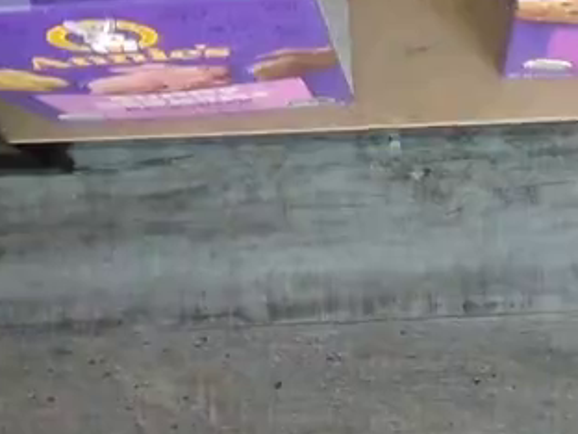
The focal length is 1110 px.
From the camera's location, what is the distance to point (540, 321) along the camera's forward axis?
21.90 inches

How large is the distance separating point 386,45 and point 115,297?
198mm

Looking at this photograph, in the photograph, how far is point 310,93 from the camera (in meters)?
0.468

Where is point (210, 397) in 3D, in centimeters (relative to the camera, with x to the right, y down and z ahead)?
(-4.0, 9.3, 57.7)

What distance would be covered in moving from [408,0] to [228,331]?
0.192m

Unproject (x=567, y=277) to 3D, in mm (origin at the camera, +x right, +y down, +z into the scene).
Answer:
(141, 30, 557)

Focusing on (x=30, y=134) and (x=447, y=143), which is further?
(x=447, y=143)

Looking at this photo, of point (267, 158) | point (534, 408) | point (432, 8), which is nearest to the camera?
point (432, 8)

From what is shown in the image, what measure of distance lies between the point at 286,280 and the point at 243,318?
1.15 inches

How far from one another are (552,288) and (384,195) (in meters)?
0.098

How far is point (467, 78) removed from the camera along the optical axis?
0.508 metres

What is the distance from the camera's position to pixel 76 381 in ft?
1.933

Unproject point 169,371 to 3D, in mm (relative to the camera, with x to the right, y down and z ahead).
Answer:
(-62, 80, 582)

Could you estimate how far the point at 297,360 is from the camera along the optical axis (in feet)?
1.878

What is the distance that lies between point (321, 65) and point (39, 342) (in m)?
0.260

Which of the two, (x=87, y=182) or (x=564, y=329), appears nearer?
(x=564, y=329)

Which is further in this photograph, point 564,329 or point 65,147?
point 65,147

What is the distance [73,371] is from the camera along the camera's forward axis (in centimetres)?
59.0

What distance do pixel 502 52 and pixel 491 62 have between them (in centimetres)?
2.5

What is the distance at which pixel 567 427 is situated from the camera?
1.797ft

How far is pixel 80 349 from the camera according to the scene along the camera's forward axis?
591mm

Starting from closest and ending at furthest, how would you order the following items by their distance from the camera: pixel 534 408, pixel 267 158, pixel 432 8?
pixel 432 8, pixel 534 408, pixel 267 158

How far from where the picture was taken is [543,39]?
17.11 inches
